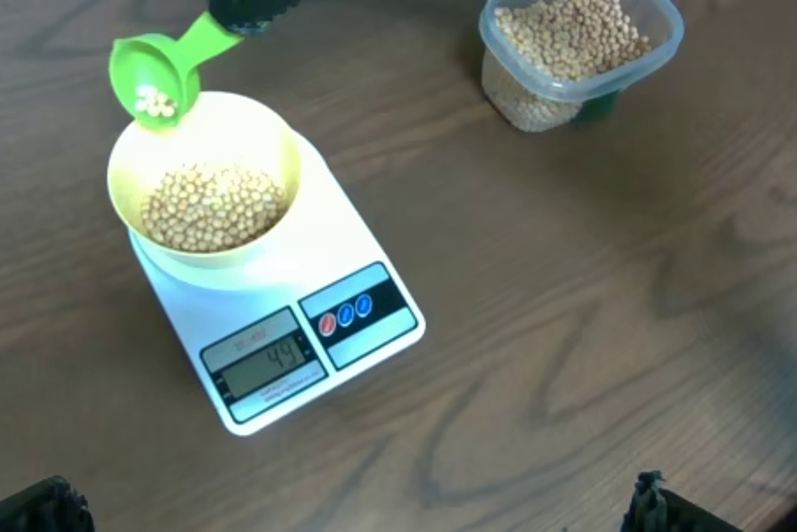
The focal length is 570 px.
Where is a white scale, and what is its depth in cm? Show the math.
Pixel: (292, 323)
Edge pixels: (182, 341), (369, 233)
Apparent size = √((369 - 182)² + (341 - 233)²) = 216 px
Actual size ≈ 14.8 cm
Depth = focal length · actual size / apparent size = 570 · 14.8 / 216 = 39.1 cm
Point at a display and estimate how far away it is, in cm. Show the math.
Pixel: (273, 360)
Edge pixels: (227, 386), (298, 348)
Apparent size = √((298 - 227)² + (386 - 348)²) = 81 px
Actual size ≈ 5.2 cm
Depth = focal length · actual size / apparent size = 570 · 5.2 / 81 = 36.6 cm
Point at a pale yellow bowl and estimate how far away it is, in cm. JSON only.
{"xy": [234, 133], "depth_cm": 38.4}
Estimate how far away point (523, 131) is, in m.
0.488
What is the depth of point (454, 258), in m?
0.435
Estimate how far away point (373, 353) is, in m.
0.385
